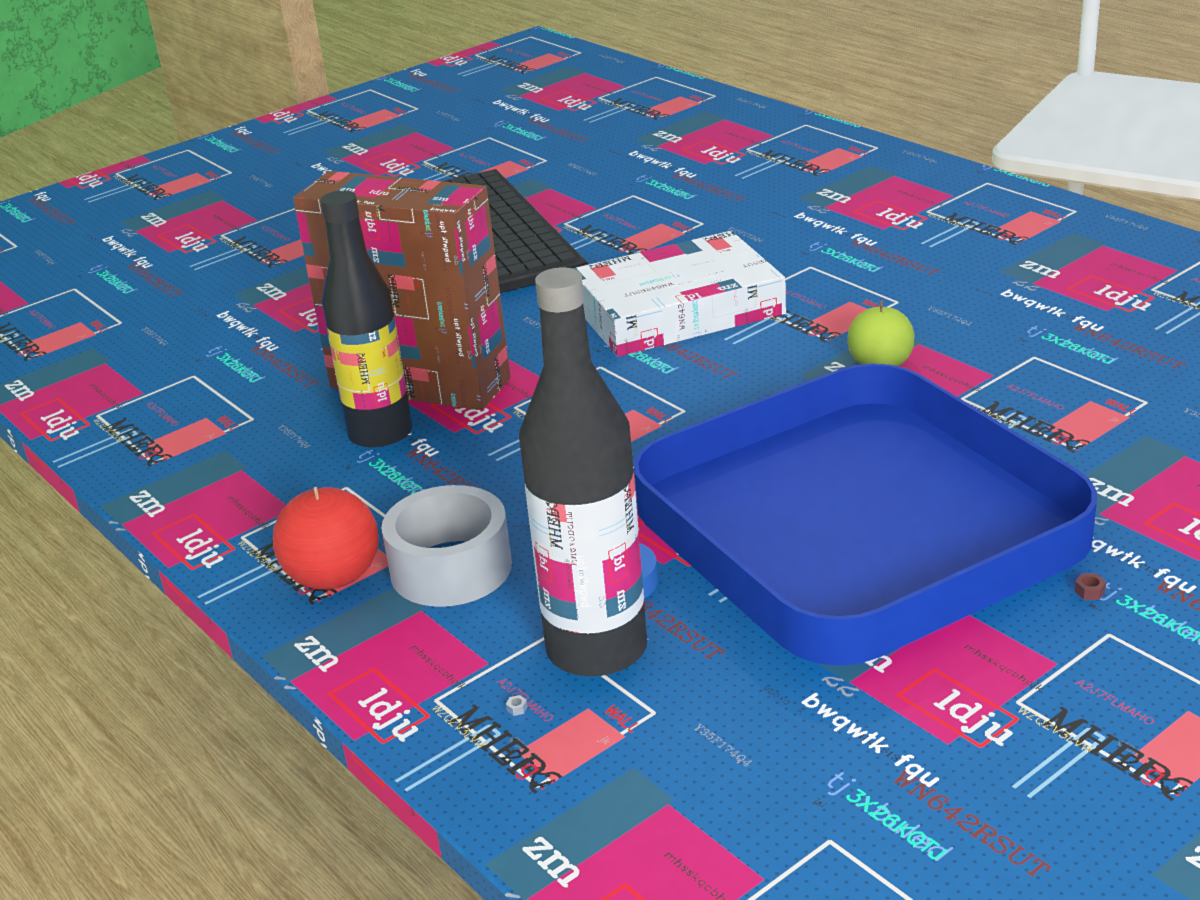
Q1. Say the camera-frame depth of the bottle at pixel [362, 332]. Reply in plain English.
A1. The bottle at pixel [362, 332] appears at a camera distance of 1.39 metres.

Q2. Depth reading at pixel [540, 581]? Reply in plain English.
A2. Pixel [540, 581] has a depth from the camera of 1.14 metres.

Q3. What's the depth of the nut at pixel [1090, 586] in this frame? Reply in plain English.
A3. From where the picture was taken, the nut at pixel [1090, 586] is about 1.20 metres away.

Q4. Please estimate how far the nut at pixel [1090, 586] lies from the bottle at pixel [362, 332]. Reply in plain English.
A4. The straight-line distance between the nut at pixel [1090, 586] and the bottle at pixel [362, 332] is 0.64 metres.

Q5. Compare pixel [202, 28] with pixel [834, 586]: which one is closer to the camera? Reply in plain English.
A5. For pixel [202, 28] versus pixel [834, 586], closer to the camera is pixel [834, 586].

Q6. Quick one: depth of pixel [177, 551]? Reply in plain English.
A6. The photo places pixel [177, 551] at a depth of 1.33 metres.

